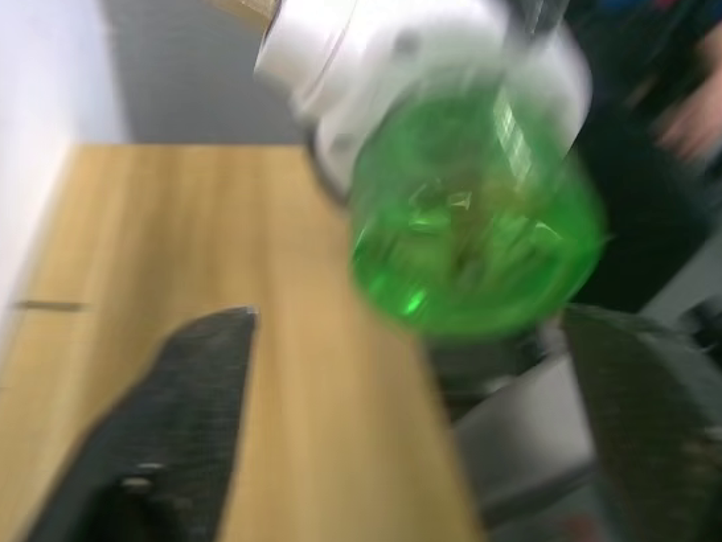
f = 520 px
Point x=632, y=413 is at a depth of 74 mm.
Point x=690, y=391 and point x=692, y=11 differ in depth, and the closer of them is point x=690, y=391.
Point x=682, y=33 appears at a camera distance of 880 mm.
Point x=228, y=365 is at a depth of 77 mm.
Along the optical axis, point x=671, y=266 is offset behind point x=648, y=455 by 775 mm.
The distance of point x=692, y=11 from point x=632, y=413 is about 1057 mm.
